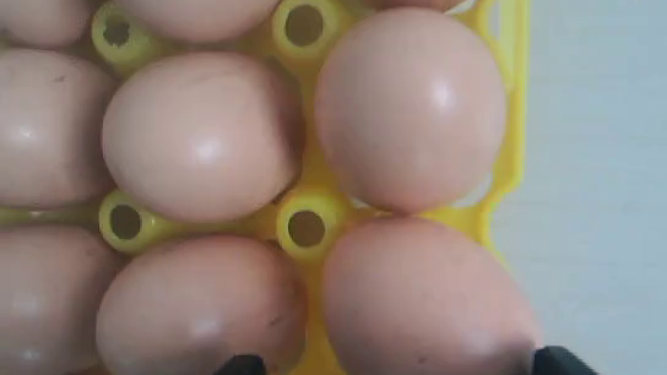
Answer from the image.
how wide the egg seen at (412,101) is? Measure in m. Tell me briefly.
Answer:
Around 0.041 meters across.
